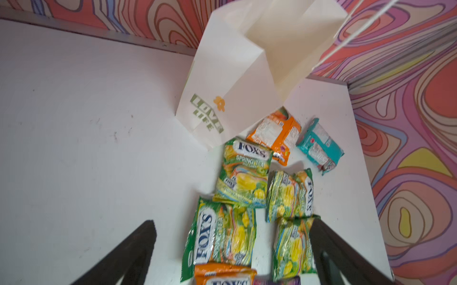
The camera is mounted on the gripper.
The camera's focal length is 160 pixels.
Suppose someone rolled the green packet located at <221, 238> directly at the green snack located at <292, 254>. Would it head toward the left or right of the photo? right
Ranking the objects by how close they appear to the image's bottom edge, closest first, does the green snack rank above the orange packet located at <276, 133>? yes
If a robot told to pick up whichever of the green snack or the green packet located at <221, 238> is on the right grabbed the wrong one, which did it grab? the green packet
